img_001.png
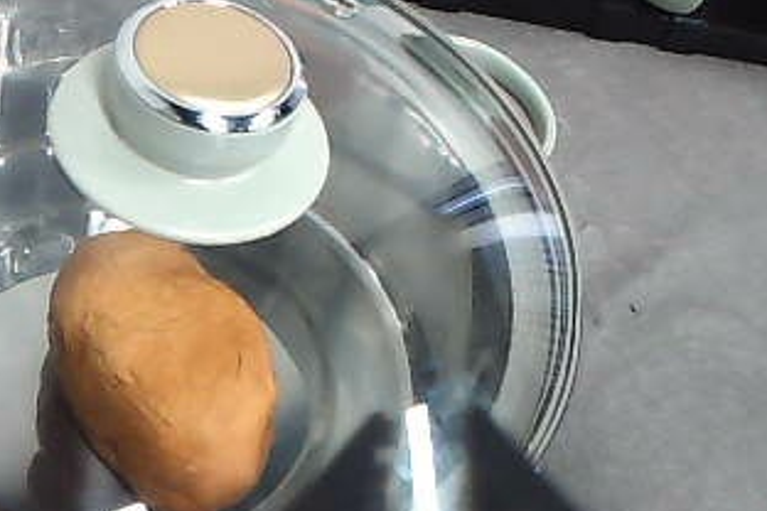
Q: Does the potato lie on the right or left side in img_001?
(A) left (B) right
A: A
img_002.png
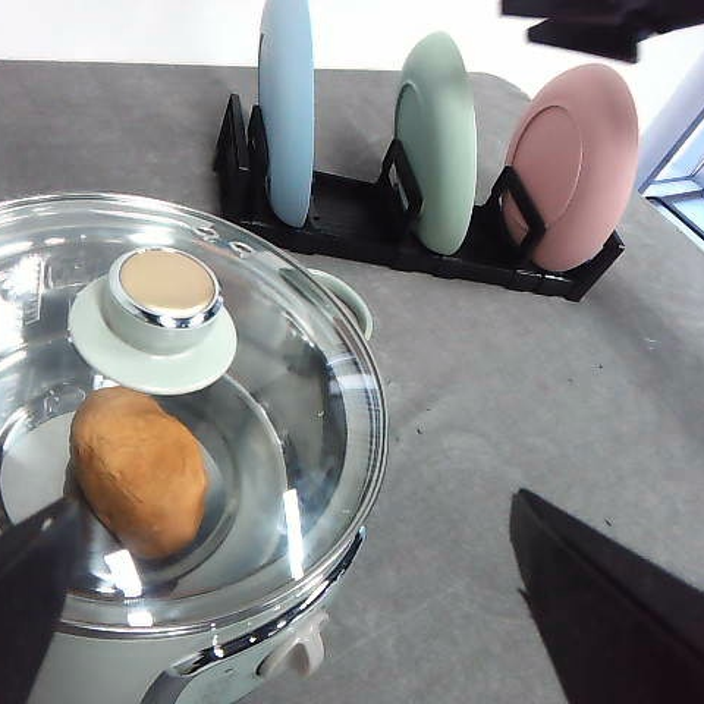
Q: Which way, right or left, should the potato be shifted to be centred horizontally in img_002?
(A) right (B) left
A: A
